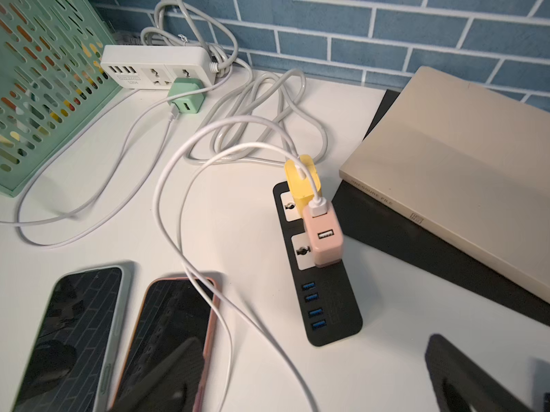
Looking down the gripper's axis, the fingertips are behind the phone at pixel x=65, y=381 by 0.057 m.
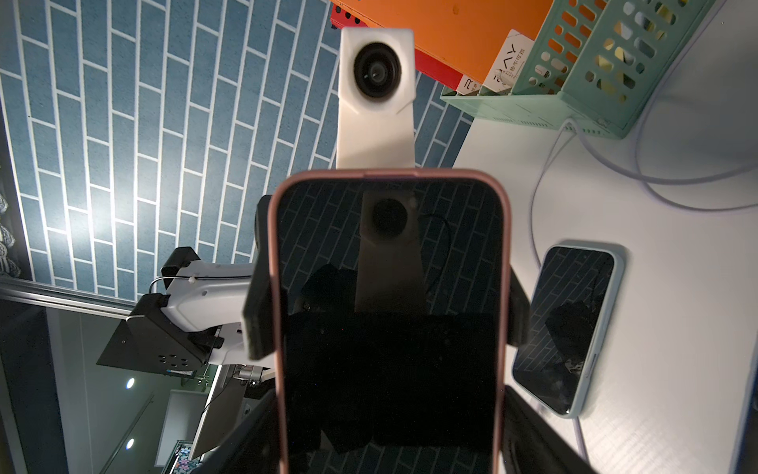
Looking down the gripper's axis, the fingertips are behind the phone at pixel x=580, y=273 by 0.158 m.
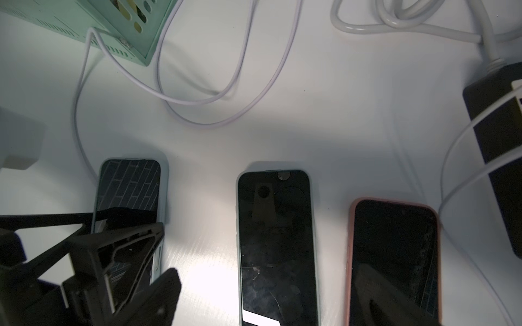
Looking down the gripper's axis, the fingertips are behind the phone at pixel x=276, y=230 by 0.073 m.
